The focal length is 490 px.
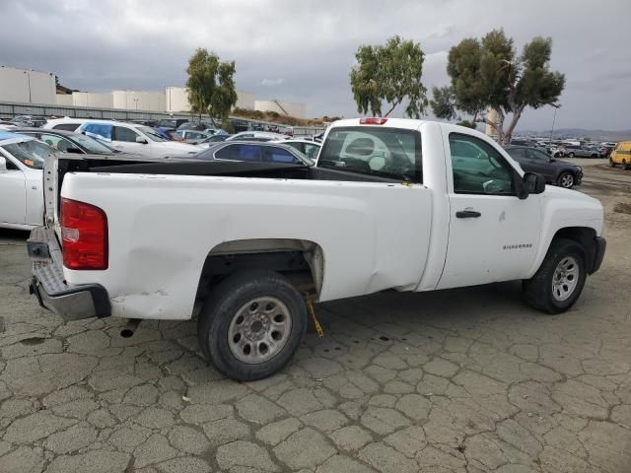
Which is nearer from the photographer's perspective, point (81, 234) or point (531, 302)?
point (81, 234)

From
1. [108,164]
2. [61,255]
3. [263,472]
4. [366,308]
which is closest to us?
[263,472]

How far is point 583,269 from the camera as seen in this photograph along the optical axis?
17.2 feet

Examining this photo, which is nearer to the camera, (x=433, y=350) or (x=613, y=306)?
(x=433, y=350)

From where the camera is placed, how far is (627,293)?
6184mm

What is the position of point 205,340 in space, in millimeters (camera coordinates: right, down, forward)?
(-716, 677, 3223)

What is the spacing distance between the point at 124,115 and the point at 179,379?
6182cm

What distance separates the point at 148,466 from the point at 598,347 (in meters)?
3.89

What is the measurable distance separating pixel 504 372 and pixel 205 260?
7.95 feet

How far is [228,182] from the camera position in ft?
9.92

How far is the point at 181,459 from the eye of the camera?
8.66ft

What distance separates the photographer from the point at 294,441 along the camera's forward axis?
284 cm

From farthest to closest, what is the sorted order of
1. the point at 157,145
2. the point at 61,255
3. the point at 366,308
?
the point at 157,145 > the point at 366,308 > the point at 61,255

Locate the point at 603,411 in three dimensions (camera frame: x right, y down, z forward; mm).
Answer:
(1954, 1186, 3354)

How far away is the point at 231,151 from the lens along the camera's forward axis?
1192 cm

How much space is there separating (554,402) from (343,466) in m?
1.69

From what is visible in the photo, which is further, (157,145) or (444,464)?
(157,145)

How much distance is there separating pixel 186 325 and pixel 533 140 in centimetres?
6439

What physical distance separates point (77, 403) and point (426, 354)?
2.60 m

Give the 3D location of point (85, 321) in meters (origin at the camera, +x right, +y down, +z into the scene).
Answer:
(-2.01, 0.75, 4.33)

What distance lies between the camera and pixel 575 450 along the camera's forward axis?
290 centimetres

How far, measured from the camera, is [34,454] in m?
2.60

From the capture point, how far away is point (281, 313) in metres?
3.46
